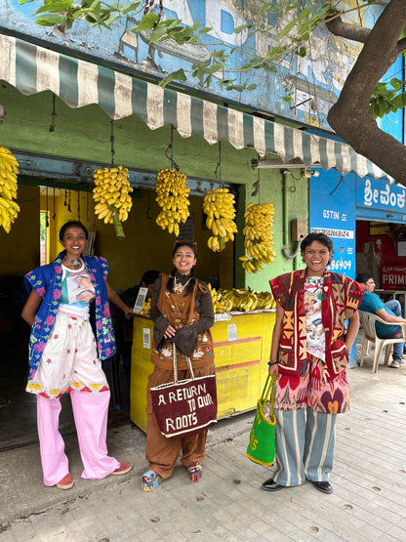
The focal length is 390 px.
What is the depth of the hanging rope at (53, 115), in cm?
355.7
